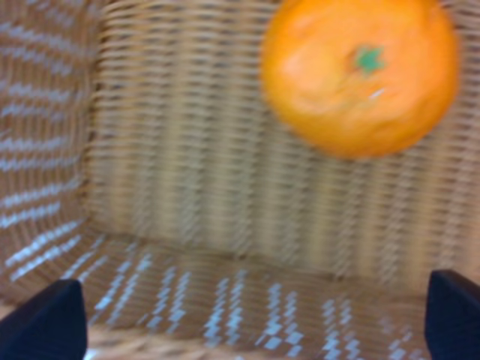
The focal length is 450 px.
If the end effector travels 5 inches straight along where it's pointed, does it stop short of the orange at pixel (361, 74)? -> nope
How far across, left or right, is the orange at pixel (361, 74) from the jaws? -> right: 3.6 centimetres
